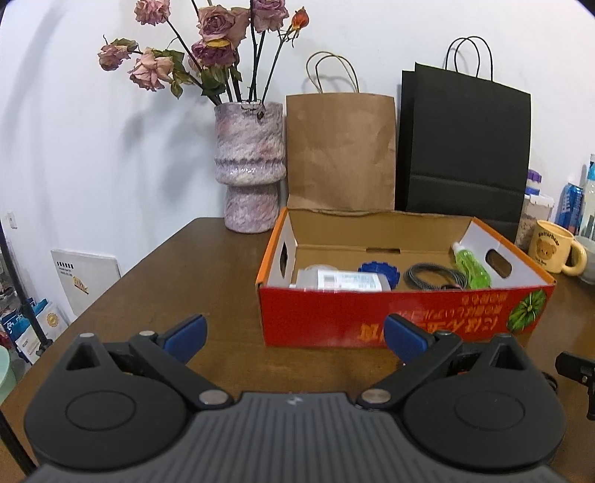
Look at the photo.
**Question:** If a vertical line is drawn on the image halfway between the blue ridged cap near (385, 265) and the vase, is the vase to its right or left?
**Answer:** left

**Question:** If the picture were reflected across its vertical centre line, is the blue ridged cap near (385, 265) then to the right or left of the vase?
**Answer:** left

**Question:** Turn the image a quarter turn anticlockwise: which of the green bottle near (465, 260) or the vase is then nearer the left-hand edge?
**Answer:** the vase

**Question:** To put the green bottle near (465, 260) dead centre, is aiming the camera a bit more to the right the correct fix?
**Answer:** yes

